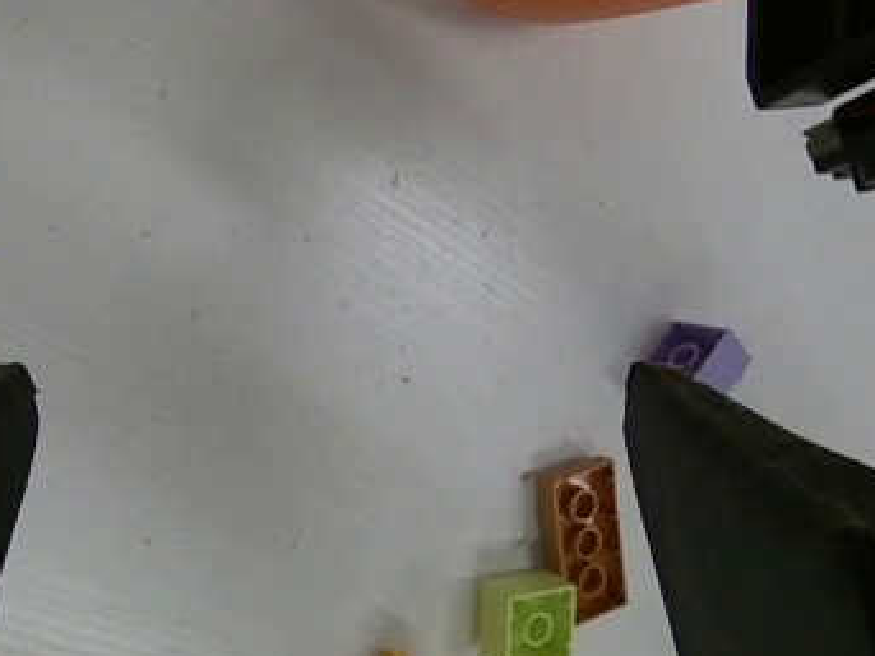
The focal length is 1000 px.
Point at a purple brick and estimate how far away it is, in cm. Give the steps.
Pixel: (707, 353)
Edges: (663, 336), (746, 370)
Span in the image = √((746 − 663)² + (370 − 336)²) = 90 px
True span ≈ 3.6 cm
Depth = focal length × true span ÷ span in the image = 1000 × 3.6 ÷ 90 = 40.0 cm
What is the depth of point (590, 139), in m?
0.402
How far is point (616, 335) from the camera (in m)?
0.415
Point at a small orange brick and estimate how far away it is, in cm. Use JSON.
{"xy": [577, 511], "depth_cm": 40.7}
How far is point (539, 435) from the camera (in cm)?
40.1
